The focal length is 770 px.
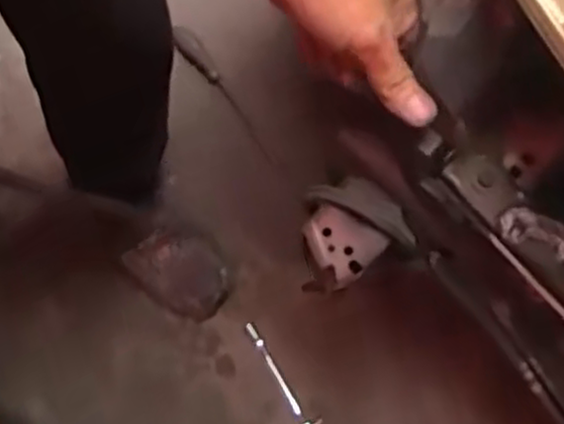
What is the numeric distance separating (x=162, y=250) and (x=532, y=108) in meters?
0.616

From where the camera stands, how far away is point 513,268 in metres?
0.495

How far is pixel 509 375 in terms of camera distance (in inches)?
40.85

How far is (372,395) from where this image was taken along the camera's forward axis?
1.035 meters

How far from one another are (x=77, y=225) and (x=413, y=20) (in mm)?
787

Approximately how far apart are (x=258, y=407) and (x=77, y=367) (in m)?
0.245

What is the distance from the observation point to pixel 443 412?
1.028 m

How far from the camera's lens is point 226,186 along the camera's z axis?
3.735 ft

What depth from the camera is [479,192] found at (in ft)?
1.586

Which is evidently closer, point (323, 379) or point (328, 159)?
point (323, 379)

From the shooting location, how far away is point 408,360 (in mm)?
1052

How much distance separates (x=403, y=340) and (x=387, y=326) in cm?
2.9

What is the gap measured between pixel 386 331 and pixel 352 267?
0.554 metres

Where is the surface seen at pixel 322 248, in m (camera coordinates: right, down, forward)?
(0.028, 0.025, 0.537)

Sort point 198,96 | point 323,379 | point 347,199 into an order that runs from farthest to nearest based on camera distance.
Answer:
1. point 198,96
2. point 323,379
3. point 347,199

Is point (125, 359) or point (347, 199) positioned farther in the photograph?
point (125, 359)

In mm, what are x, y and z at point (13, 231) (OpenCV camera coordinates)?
(-370, 26, 1072)

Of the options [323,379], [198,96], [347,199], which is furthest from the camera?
[198,96]

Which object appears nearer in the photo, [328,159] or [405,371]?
[405,371]

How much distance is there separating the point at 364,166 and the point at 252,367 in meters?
0.570

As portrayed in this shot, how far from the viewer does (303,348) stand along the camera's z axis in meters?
1.058

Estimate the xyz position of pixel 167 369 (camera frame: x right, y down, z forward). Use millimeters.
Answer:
(-158, 216, 1074)

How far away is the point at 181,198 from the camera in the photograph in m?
1.121
